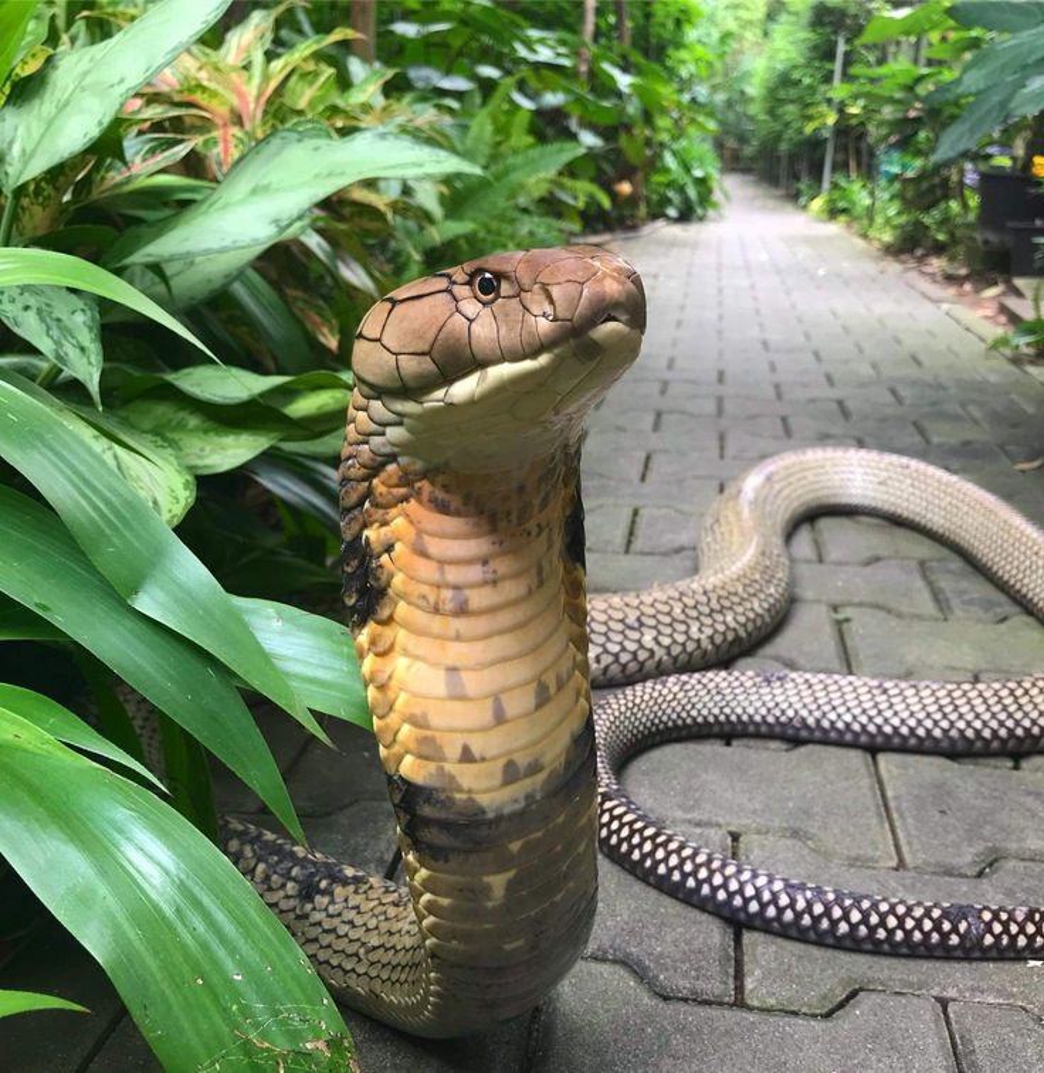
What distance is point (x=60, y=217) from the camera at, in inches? Around 32.3 in.
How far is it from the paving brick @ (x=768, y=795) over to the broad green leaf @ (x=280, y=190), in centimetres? I get 40.0 cm.
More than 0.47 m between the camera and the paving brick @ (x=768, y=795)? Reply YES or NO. YES
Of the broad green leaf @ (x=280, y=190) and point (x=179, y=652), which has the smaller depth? I'd say point (x=179, y=652).
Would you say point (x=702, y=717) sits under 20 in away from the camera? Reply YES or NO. NO
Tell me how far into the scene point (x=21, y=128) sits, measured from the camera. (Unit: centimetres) I'd say 73.9 cm.
